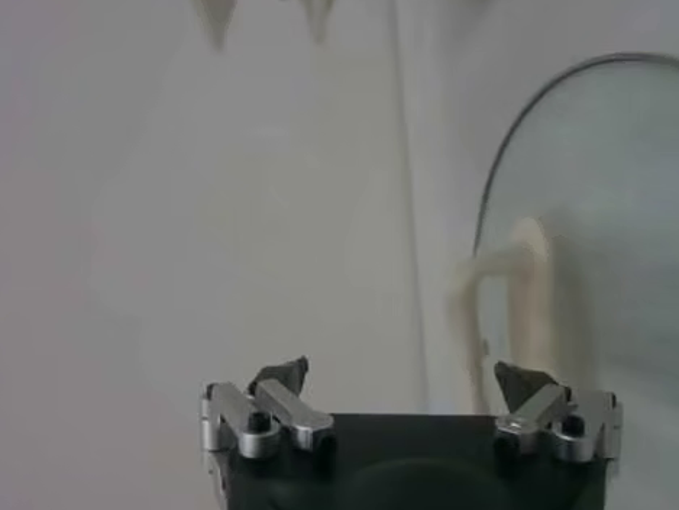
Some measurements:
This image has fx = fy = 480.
What distance is the point at column 170, row 303 from the camera at? (Unit: millimetres)
548

Estimate the camera's range to the point at column 29, row 18. (Unit: millimetres)
566

So how far away from us is the point at column 135, row 123 in this picture? (Unit: millimetres)
563

How far from the point at column 29, row 18 is the point at column 217, row 48? (Unit: millimetres)
204

What distance is there between the point at column 374, row 380 and the point at column 135, row 123? (Unit: millimetres)
403

what is distance of the point at column 201, row 129 to the camera
(Unit: millimetres)
570

What is the distance between the camera and the point at column 139, row 197? (Unit: millimetres)
555

What depth does the camera see the point at column 374, row 380 at? (Unit: millimetres)
568

